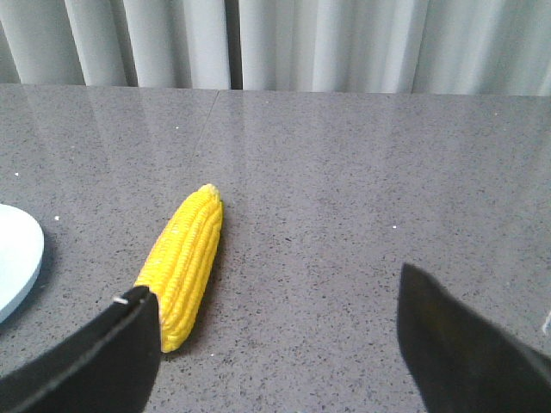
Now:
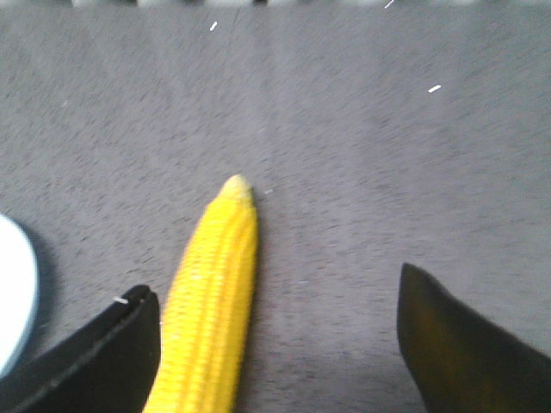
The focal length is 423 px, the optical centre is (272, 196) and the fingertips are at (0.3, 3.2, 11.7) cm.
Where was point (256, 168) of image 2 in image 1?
[226, 187]
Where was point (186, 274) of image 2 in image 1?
[167, 231]
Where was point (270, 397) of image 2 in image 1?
[226, 325]
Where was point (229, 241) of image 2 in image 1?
[202, 214]
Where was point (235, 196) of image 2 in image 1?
[208, 192]
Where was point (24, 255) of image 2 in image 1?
[35, 236]
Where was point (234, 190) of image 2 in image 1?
[208, 189]
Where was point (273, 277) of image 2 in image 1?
[233, 253]
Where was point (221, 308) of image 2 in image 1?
[193, 250]
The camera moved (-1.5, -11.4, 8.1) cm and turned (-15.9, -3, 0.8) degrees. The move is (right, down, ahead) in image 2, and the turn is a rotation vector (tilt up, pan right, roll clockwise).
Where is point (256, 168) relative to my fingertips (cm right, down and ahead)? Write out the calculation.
Match in image 1: (226, 187)
Lens distortion: small
With the camera's turn undone = (226, 187) rotated by (15.9, 3, -0.8) degrees = (246, 67)
Disparity in y = 67 - 168 = -101 px
Pixels from centre = 67 - 196 = -129 px
Depth = (focal length * move down - pixels from centre * move ahead) / disparity = (423 * (-11.4) - (-129) * 8.1) / (-101) = (-4822.2 - (-1044.9)) / (-101) = -3777.3 / (-101) = 37.4 cm
Right of the camera = (x - centre x) * depth / focal length = (256 - 272) * 37.4 / 423 = -1.4 cm
Down from the camera = (y - centre y) * depth / focal length = (168 - 196) * 37.4 / 423 = -2.5 cm
From the fingertips = (right, down, depth) - fingertips = (-1.4, -2.5, 37.4) - (0.3, 3.2, 11.7) = (-1.7, -5.7, 25.7) cm
If I closed now, would that point be between the fingertips? no
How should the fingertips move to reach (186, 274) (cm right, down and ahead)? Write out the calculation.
Match in image 1: (167, 231)
Lens distortion: small
With the camera's turn undone = (167, 231) rotated by (15.9, 3, -0.8) degrees = (189, 114)
Disparity in y = 114 - 274 = -160 px
Pixels from centre = 114 - 196 = -82 px
Depth = (focal length * move down - pixels from centre * move ahead) / disparity = (423 * (-11.4) - (-82) * 8.1) / (-160) = (-4822.2 - (-664.2)) / (-160) = -4158 / (-160) = 26.0 cm
Right of the camera = (x - centre x) * depth / focal length = (186 - 272) * 26.0 / 423 = -5.3 cm
Down from the camera = (y - centre y) * depth / focal length = (274 - 196) * 26.0 / 423 = 4.8 cm
From the fingertips = (right, down, depth) - fingertips = (-5.3, 4.8, 26.0) - (0.3, 3.2, 11.7) = (-5.6, 1.6, 14.3) cm
If I closed now, would that point be between the fingertips? no
